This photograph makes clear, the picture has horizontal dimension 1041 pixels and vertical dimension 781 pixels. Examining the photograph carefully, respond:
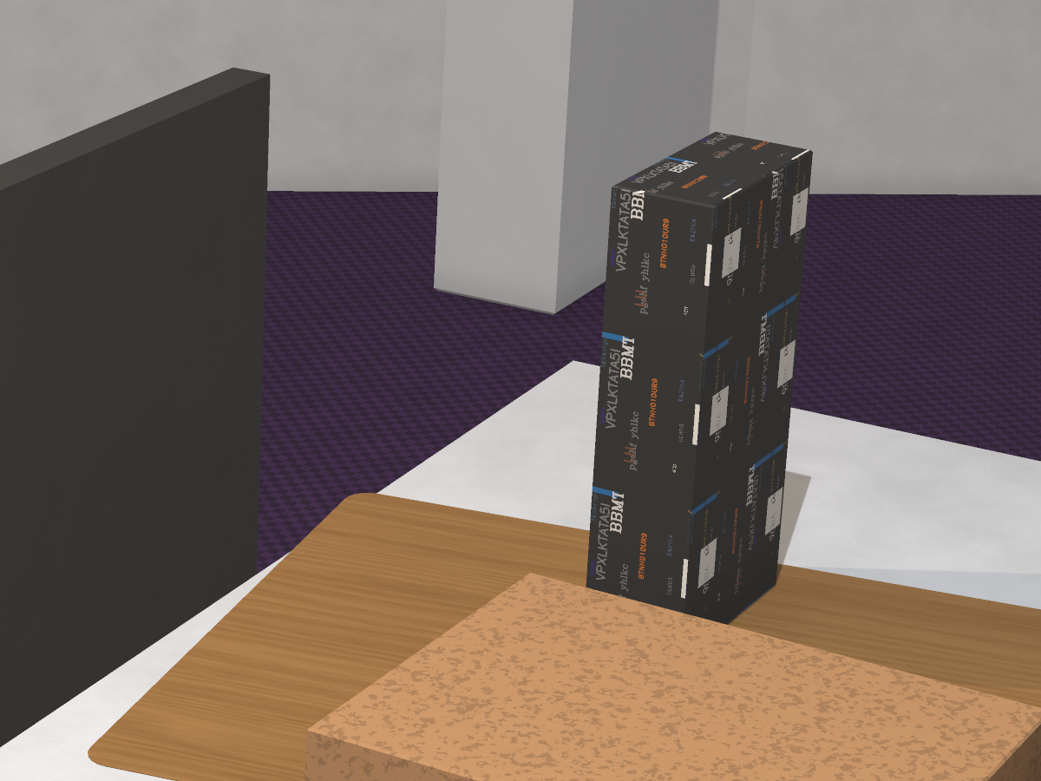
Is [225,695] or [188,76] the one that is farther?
[188,76]

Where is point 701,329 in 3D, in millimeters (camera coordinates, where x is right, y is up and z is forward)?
(63, 21, 1188)

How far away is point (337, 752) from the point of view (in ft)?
3.449

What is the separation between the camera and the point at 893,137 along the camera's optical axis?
426.0cm

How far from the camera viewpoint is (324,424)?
3435 mm

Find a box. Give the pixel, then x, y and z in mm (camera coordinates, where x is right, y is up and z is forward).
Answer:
[698, 376], at (63, 5, 1194)

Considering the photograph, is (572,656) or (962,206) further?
(962,206)

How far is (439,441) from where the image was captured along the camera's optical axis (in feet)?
11.184

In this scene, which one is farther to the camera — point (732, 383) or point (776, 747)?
point (732, 383)

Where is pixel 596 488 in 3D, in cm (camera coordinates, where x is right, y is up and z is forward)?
(2.8, -3.5, 122.7)

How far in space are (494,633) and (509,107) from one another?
263.0 centimetres

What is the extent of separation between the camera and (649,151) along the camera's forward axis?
3.937m

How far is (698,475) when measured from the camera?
1210mm

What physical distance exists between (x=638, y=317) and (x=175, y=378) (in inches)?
15.81

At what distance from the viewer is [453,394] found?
3.536 metres

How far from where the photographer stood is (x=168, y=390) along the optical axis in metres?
1.543

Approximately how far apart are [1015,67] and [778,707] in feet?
10.663

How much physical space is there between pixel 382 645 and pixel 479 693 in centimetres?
15.6
